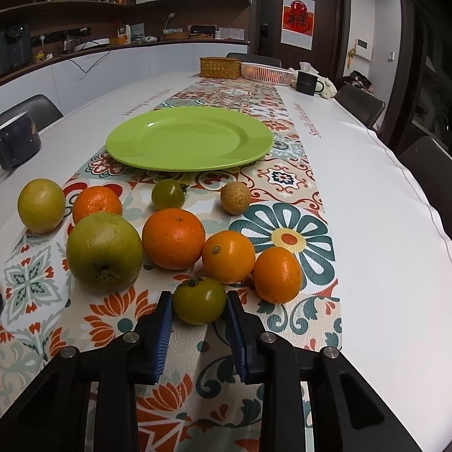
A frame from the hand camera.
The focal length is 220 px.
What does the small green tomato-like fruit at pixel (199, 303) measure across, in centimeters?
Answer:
approximately 2.8 cm
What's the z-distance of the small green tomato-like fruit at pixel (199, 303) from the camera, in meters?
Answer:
approximately 0.103 m
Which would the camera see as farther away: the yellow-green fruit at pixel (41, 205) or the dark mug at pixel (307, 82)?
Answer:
the dark mug
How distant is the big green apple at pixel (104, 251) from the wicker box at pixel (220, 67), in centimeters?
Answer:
approximately 91.9 cm
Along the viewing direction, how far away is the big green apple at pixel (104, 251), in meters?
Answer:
approximately 0.105 m
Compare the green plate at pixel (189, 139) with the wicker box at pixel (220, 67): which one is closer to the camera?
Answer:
the green plate
